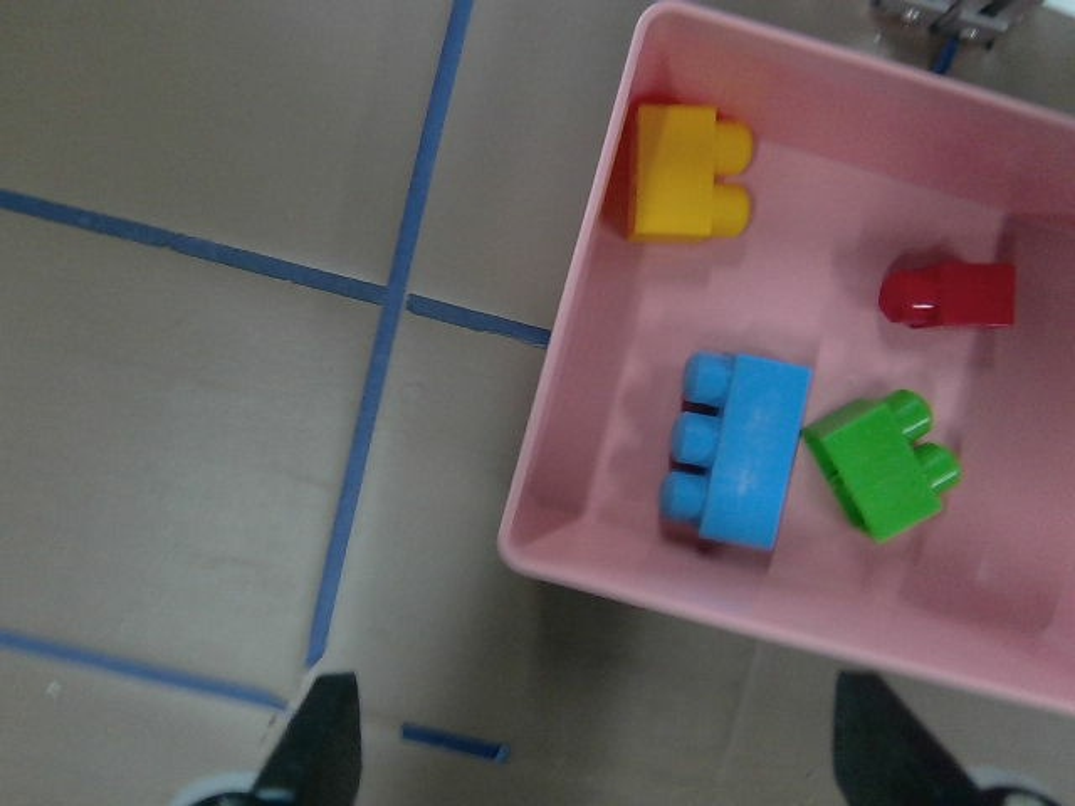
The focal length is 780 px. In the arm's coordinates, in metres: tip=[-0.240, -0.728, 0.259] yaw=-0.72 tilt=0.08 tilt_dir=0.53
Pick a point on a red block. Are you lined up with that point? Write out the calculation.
Red block: at (946, 294)
Where the gripper would land: (556, 495)
Offset right in the picture: about 0.192 m
Offset up in the picture: about 0.101 m
Picture right, in the arm's axes = (cos(yaw), sin(yaw)) = (cos(-0.72), sin(-0.72)) = (0.752, -0.659)
Picture up, in the arm's axes = (-sin(yaw), cos(yaw)) = (0.659, 0.752)
Move = offset right * picture right + offset up * picture up = 0.192 * (0.752, -0.659) + 0.101 * (0.659, 0.752) = (0.211, -0.051) m
Goal = tip + move = (-0.240, -0.728) + (0.211, -0.051) = (-0.029, -0.779) m
Length of the move = sqrt(0.211^2 + (-0.051)^2) = 0.217 m
Lined up (within 0.02 m)? 0.217 >= 0.02, so no
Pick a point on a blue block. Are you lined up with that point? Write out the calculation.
Blue block: at (733, 449)
Where the gripper would land: (556, 495)
Offset right in the picture: about 0.087 m
Offset up in the picture: about 0.026 m
Picture right, in the arm's axes = (cos(yaw), sin(yaw)) = (cos(-0.72), sin(-0.72)) = (0.752, -0.659)
Picture up, in the arm's axes = (-sin(yaw), cos(yaw)) = (0.659, 0.752)
Move = offset right * picture right + offset up * picture up = 0.087 * (0.752, -0.659) + 0.026 * (0.659, 0.752) = (0.083, -0.038) m
Goal = tip + move = (-0.240, -0.728) + (0.083, -0.038) = (-0.157, -0.766) m
Length of the move = sqrt(0.083^2 + (-0.038)^2) = 0.091 m
Lined up (within 0.02 m)? 0.091 >= 0.02, so no
